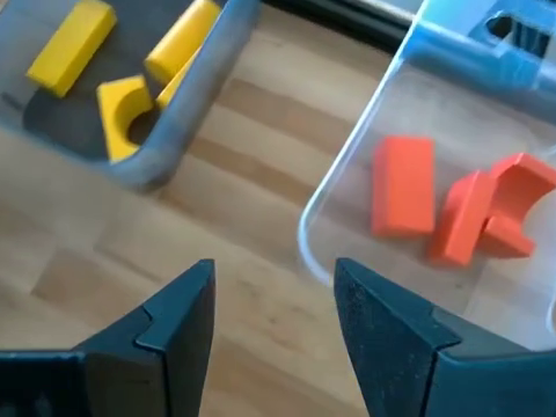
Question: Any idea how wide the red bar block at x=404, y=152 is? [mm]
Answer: 36

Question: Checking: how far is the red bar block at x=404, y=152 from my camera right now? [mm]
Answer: 235

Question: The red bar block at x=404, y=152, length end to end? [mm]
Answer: 63

